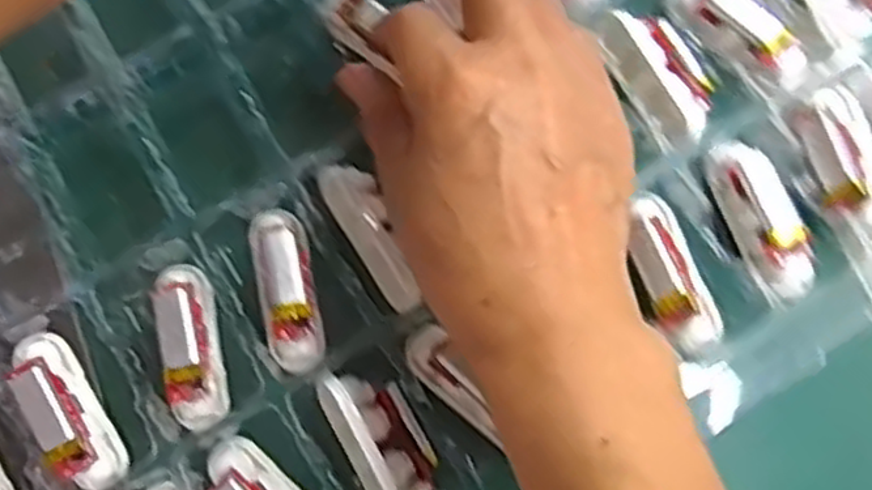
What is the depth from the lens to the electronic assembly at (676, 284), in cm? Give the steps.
Edge pixels: (633, 202), (702, 353)
Actual size parallel to the image plane ≈ 6.3 cm
Size in pixels = √((702 − 633)² + (353 − 202)²) = 166 px
Focal length ≈ 850 px
Distance from the camera = focal length × actual size ÷ size in pixels = 850 × 6.3 ÷ 166 = 32.3 cm
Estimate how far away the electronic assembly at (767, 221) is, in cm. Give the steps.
Edge pixels: (720, 144), (802, 297)
Actual size parallel to the image plane ≈ 6.7 cm
Size in pixels = √((802 − 720)² + (297 − 144)²) = 174 px
Distance from the camera = focal length × actual size ÷ size in pixels = 850 × 6.7 ÷ 174 = 32.7 cm
